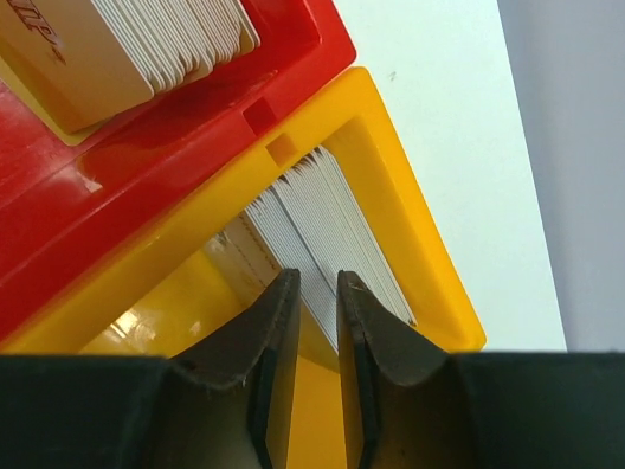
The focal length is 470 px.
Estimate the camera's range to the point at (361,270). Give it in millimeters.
Maybe 161 mm.
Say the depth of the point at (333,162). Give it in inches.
About 5.7 in.
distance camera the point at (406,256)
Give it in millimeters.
Roughly 161 mm from the viewpoint.
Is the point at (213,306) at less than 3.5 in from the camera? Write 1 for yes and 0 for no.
0
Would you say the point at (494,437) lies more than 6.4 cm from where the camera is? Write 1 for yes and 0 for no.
0
